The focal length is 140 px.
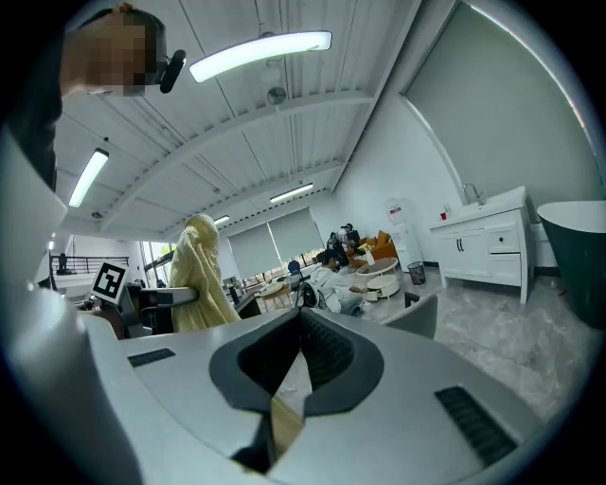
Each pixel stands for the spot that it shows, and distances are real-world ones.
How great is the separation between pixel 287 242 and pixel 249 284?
1.86 metres

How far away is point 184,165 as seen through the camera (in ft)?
5.76

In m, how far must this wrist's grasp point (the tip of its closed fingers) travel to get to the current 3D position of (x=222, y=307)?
0.23

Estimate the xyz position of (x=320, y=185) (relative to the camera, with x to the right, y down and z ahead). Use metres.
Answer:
(0.588, -1.758, 4.389)

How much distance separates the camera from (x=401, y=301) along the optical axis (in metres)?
1.50

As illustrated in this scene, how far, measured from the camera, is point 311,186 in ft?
11.75

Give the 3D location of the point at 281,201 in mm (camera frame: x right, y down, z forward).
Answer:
(-637, -1215, 4364)

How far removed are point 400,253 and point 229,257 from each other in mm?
4719

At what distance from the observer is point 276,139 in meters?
2.11

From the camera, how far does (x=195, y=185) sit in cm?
234.1

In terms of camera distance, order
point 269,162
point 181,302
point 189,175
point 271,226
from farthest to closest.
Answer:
1. point 271,226
2. point 269,162
3. point 189,175
4. point 181,302

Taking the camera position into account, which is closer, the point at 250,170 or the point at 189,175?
the point at 189,175

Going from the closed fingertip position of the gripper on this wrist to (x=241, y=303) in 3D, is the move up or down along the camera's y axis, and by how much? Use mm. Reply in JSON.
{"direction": "down", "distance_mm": 602}

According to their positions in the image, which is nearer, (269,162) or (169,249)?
(269,162)

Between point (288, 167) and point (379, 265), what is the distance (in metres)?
2.72

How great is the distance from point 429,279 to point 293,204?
400.3cm

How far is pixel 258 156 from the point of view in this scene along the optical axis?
2378 millimetres

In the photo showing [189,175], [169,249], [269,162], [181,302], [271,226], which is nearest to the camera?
[181,302]

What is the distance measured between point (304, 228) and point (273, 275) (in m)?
1.77

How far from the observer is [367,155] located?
2.57 meters

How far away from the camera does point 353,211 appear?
420.9 centimetres

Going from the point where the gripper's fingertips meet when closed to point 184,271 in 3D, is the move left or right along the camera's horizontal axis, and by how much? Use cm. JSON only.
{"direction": "left", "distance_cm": 21.9}

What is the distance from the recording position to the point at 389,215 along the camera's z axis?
2256mm

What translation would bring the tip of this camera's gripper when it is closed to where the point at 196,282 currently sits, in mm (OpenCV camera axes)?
(-194, 28, 125)

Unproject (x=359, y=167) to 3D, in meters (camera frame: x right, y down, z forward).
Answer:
(1.344, -1.715, 3.024)

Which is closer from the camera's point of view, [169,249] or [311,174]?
[311,174]

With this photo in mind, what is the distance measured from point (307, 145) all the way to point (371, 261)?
8.015ft
